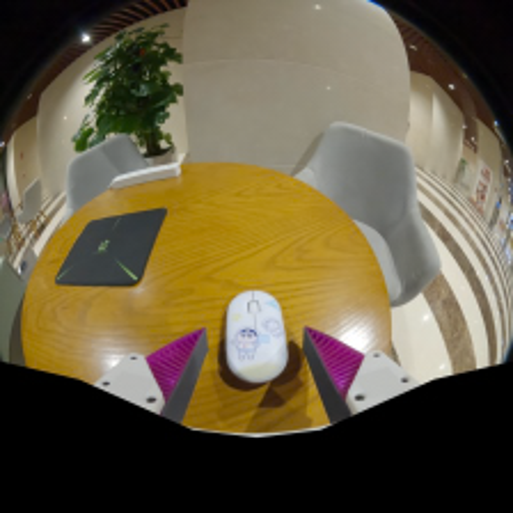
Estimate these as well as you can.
Question: In the camera image, is the mouse up or down from the potted plant?
Answer: down

Question: If the mouse were pushed to the potted plant, would it move closer to the viewer or farther from the viewer?
Answer: farther

Question: Is the mouse too wide for the robot's fingers, which open to 3cm?
Answer: Yes

